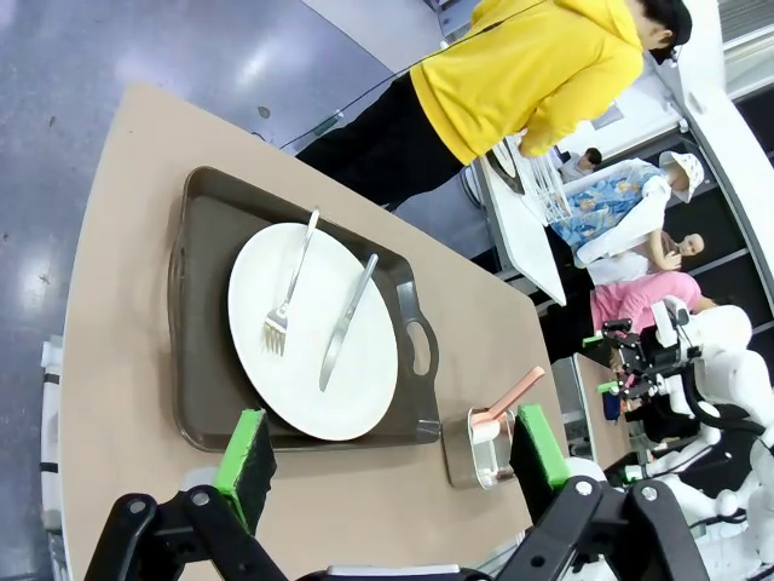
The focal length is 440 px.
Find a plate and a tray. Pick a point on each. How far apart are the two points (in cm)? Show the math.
Plate: at (353, 404), depth: about 49.5 cm
Tray: at (224, 208), depth: about 45.7 cm
Gap in the image plane: about 26.3 cm
Depth gap = 49.5 - 45.7 = 3.8 cm
Total distance = sqrt(gap in the image plane^2 + depth gap^2) = sqrt(26.3^2 + 3.8^2) = 26.6 cm
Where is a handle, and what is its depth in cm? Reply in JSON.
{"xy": [316, 214], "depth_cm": 52.0}
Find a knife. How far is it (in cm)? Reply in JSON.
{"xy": [342, 326], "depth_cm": 52.8}
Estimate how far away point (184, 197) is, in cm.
39.9
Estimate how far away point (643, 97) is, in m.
4.375
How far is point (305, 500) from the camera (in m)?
0.410
